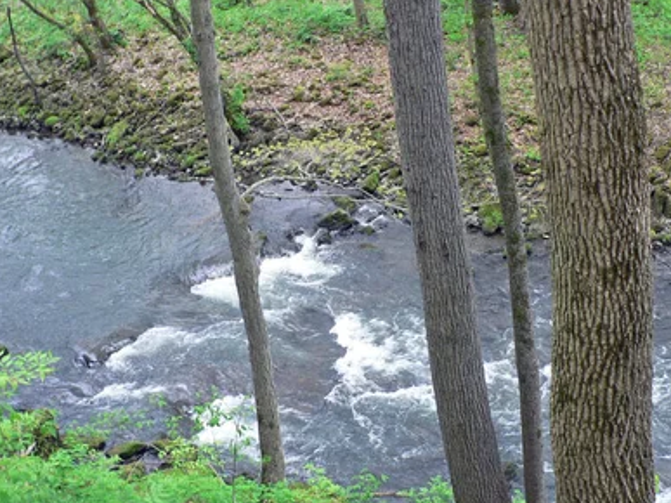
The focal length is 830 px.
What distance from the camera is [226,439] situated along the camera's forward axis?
10.1m

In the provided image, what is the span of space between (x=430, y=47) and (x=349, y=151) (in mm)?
11620

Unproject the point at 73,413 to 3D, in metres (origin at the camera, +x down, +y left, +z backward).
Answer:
(2.11, 3.39, -11.07)

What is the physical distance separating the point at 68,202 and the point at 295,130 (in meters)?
4.96

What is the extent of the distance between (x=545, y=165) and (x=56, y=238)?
47.8 ft

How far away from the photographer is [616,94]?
3.04m

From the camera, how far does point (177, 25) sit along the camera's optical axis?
12911 mm

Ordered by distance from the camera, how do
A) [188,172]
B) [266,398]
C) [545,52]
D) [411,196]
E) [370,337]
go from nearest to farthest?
[545,52], [411,196], [266,398], [370,337], [188,172]

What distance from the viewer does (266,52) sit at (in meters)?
22.4

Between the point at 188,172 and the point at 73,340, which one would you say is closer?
the point at 73,340

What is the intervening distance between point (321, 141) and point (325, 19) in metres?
6.74

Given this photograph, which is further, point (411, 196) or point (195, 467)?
point (195, 467)

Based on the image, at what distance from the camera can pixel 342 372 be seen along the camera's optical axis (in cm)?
1160

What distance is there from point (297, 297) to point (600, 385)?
33.7ft

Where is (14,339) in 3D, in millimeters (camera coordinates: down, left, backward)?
(1326, 4816, -12915)

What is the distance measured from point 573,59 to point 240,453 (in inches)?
302

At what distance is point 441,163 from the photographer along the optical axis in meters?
5.69

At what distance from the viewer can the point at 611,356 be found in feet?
10.9

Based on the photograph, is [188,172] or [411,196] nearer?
[411,196]

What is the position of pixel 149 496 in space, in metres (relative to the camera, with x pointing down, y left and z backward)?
(1.63, 1.22, -5.58)

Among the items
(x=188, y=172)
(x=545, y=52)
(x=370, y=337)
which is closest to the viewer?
(x=545, y=52)

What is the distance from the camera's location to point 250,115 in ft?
62.8

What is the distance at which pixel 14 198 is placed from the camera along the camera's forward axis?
59.9 ft
